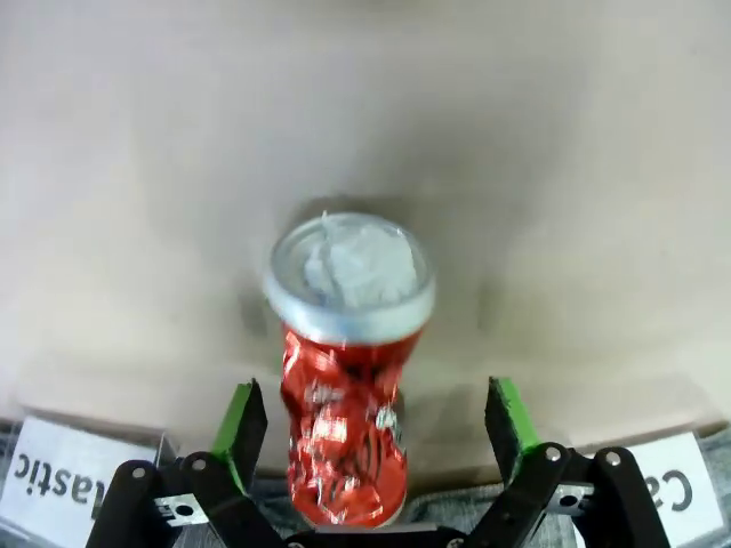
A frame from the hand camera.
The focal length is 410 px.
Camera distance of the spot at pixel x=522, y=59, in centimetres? about 11 centimetres
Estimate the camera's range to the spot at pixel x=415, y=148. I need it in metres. about 0.13 metres
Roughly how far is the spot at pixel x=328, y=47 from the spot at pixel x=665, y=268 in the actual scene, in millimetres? about 160 millimetres
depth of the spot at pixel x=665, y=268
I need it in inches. about 6 inches
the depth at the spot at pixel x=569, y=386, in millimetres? about 177 millimetres
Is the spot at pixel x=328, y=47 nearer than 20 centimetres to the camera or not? yes
